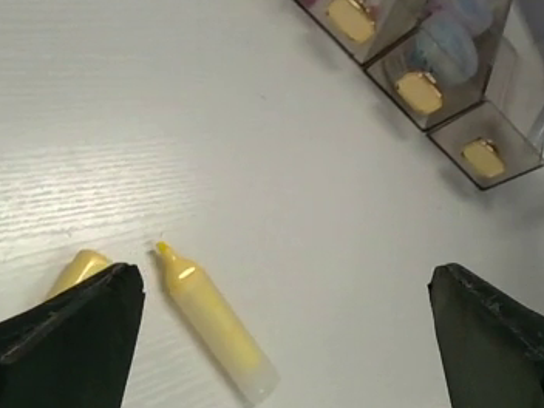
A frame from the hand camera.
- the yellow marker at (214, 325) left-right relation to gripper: left
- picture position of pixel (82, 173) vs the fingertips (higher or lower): higher
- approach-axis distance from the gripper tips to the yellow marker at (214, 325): 0.08 metres
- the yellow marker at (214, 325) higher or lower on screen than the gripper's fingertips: lower
